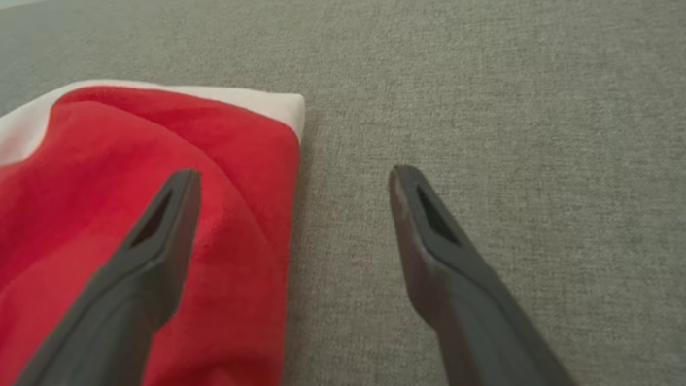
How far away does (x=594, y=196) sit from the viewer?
0.437 ft

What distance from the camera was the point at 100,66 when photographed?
0.23 meters

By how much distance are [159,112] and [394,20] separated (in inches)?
3.99

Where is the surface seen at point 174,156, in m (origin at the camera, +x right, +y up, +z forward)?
(-0.053, 0.011, 0.147)

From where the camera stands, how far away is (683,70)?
5.95 inches

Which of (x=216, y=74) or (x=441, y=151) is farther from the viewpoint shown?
(x=216, y=74)

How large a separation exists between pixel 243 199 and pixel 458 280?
7.7 cm

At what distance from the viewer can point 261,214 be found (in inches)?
5.44

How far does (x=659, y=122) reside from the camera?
142mm

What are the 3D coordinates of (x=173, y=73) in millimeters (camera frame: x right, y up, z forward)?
(-76, 53, 205)

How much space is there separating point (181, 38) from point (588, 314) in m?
0.20

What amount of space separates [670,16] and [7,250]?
0.24m

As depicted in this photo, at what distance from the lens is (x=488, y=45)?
17.4 centimetres

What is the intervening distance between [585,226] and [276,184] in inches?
3.33

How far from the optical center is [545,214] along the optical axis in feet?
0.44

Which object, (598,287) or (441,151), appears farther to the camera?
(441,151)

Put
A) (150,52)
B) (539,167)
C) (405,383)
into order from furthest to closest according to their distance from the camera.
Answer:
1. (150,52)
2. (539,167)
3. (405,383)

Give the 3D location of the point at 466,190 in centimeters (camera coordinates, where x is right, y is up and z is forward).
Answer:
(3.5, 0.1, 14.1)

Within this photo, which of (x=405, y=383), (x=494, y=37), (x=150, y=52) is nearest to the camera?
(x=405, y=383)

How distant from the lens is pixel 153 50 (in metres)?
0.22

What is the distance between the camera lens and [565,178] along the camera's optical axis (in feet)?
0.45

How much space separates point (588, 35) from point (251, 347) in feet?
0.49

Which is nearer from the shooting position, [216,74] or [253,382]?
[253,382]
